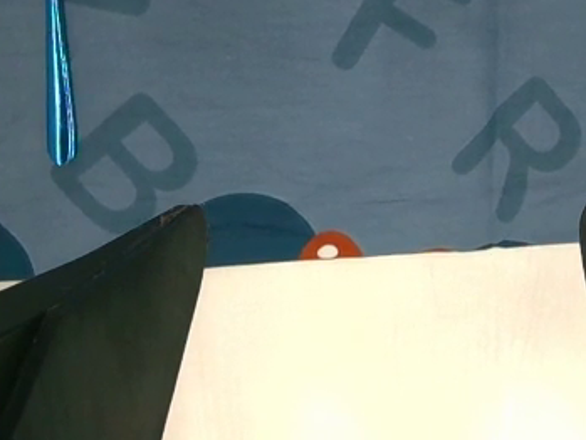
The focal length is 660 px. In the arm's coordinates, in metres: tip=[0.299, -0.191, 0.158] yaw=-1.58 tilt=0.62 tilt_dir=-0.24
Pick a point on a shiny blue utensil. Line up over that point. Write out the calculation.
Shiny blue utensil: pixel (62, 135)
Spot straight below the gripper: (342, 97)
Gap right in the picture ~ -0.117 m
Gap up in the picture ~ -0.012 m
Picture right, in the arm's axes = (cos(yaw), sin(yaw)) = (cos(-1.58), sin(-1.58)) = (-0.009, -1.000)
Picture up, in the arm's axes = (-sin(yaw), cos(yaw)) = (1.000, -0.009)
Move = gap right * picture right + gap up * picture up = -0.117 * (-0.009, -1.000) + (-0.012) * (1.000, -0.009) = (-0.011, 0.117) m
Target = tip + move = (0.299, -0.191) + (-0.011, 0.117) = (0.288, -0.074) m
Distance to move = sqrt((-0.011)**2 + 0.117**2) = 0.118 m
Lined up already (within 0.02 m)? 0.118 >= 0.02, so no
